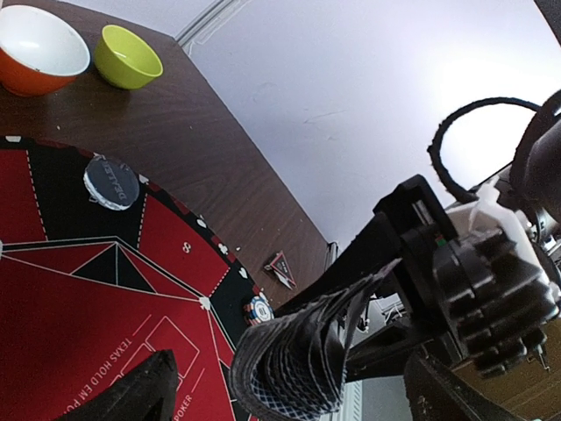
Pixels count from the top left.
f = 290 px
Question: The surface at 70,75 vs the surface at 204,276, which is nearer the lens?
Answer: surface at 70,75

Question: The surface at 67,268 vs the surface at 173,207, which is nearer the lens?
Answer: surface at 67,268

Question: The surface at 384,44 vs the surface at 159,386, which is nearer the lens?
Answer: surface at 159,386

